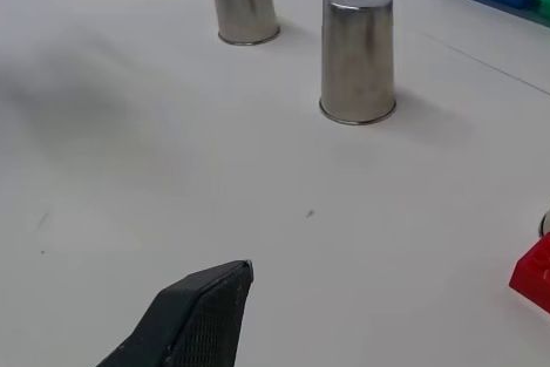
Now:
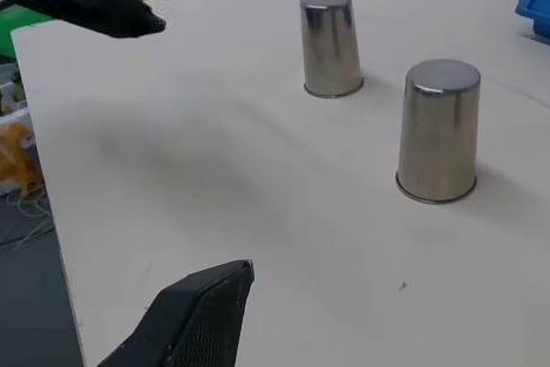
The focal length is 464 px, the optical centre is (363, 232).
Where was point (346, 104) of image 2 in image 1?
[263, 50]
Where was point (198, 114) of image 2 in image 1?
[104, 61]
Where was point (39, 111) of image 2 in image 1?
out of view
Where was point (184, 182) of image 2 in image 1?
[88, 126]
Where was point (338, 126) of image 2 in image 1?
[252, 70]
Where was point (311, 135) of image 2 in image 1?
[224, 79]
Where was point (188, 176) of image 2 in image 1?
[92, 120]
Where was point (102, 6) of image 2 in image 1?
out of view
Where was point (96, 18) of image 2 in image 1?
out of view
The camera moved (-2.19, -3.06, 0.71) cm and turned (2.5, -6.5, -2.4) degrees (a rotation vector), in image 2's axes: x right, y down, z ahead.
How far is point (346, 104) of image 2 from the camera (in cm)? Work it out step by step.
Match in image 1: (263, 50)
Lens distortion: small
Corrected for the turn = (263, 50) rotated by (-2.5, 6.5, 2.4) degrees = (325, 73)
Shift in y = 73 - 104 = -31 px
Pixels from centre = 73 - 232 = -159 px
Depth = (focal length · move down - pixels from centre · move ahead) / shift = (464 · (-3.06) - (-159) · 0.71) / (-31) = (-1419.84 - (-112.89)) / (-31) = -1306.95 / (-31) = 42.2 cm
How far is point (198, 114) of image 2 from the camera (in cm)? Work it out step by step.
Match in image 1: (104, 61)
Lens distortion: small
Corrected for the turn = (104, 61) rotated by (-2.5, 6.5, 2.4) degrees = (179, 83)
Shift in y = 83 - 114 = -31 px
Pixels from centre = 83 - 232 = -149 px
Depth = (focal length · move down - pixels from centre · move ahead) / shift = (464 · (-3.06) - (-149) · 0.71) / (-31) = (-1419.84 - (-105.79)) / (-31) = -1314.05 / (-31) = 42.4 cm
